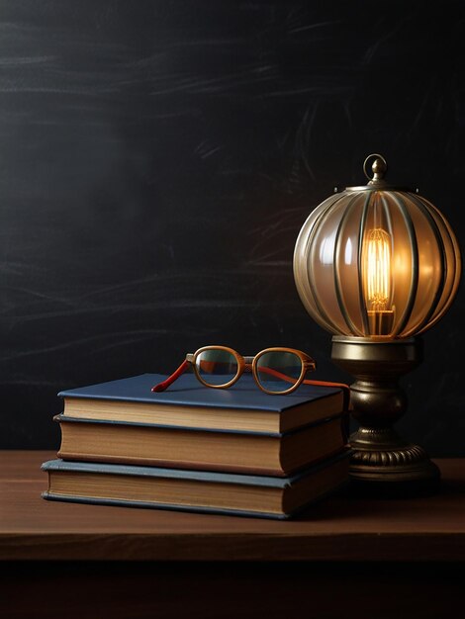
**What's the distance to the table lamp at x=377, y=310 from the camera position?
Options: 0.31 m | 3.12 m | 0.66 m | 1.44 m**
1.44 m

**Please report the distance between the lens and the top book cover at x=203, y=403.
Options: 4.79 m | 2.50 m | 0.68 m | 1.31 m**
1.31 m

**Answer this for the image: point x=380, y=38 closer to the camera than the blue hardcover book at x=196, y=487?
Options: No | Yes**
No

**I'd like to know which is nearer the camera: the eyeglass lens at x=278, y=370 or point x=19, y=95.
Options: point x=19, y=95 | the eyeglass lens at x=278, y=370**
the eyeglass lens at x=278, y=370

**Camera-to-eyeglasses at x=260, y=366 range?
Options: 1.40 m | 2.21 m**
1.40 m

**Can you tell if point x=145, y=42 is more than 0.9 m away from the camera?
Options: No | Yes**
Yes

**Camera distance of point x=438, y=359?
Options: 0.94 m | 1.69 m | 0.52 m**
1.69 m

